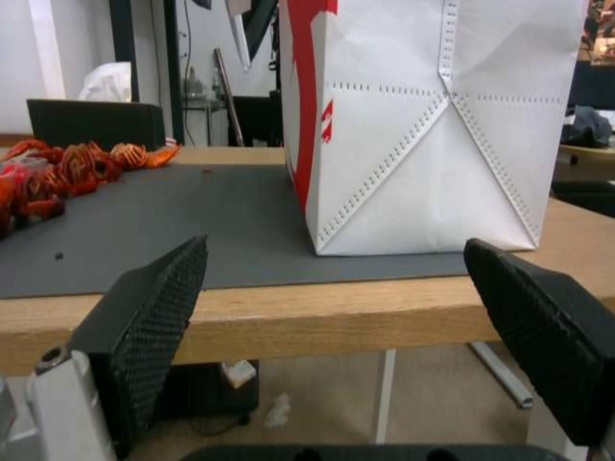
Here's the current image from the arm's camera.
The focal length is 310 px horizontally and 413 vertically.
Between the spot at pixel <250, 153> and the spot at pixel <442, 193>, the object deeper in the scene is the spot at pixel <250, 153>.
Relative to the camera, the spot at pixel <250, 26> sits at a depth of 1299 mm.
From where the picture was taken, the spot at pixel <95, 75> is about 687 mm away.
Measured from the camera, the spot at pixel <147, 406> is 77 mm away.
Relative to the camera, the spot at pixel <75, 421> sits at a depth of 60 mm.
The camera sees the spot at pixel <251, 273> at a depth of 220 mm.
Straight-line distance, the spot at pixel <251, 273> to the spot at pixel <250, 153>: 518 mm.
